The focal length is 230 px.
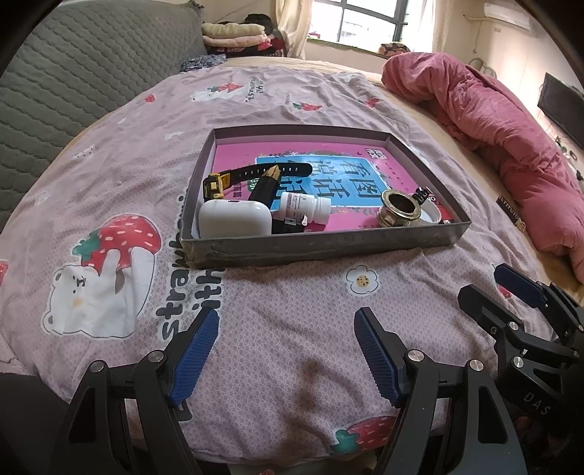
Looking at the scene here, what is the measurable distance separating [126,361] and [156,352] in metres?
0.108

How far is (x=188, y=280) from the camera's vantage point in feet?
0.557

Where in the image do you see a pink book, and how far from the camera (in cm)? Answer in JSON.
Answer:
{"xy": [328, 171], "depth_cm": 27.8}

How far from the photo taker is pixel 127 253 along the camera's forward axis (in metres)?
0.172

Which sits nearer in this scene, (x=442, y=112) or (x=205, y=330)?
(x=205, y=330)

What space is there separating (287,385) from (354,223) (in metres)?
0.164

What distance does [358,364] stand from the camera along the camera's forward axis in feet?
0.481

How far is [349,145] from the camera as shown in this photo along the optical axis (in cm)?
33.8

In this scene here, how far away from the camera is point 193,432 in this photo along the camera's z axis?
11.0cm

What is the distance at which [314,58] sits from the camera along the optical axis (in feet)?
6.525

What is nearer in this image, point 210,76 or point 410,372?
point 410,372

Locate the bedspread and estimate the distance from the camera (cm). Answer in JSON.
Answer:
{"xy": [292, 299], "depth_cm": 18.0}

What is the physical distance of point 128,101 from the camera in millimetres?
556

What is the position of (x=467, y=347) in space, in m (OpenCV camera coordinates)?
(0.166, 0.090, 0.146)

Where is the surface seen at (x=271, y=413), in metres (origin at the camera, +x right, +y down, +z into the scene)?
(-0.012, 0.112, 0.126)

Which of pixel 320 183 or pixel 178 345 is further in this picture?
pixel 320 183

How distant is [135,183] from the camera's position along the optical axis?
0.240m

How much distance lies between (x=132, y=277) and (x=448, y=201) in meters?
0.361
